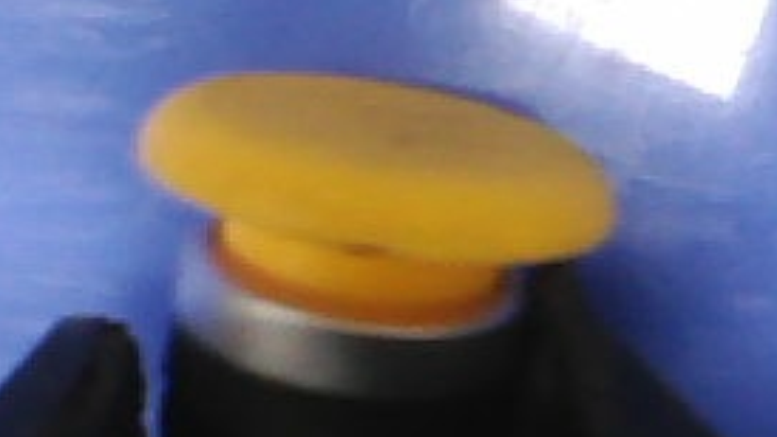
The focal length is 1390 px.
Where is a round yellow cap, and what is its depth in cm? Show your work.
Pixel: (384, 202)
Endpoints: (145, 168), (605, 233)
Apparent span = √((605 − 145)² + (233 − 168)²) = 465 px
Actual span ≈ 4.1 cm
Depth = focal length × actual span / apparent span = 1390 × 4.1 / 465 = 12.3 cm
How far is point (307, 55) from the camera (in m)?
0.13
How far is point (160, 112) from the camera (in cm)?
12.8
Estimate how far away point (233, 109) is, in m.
0.13
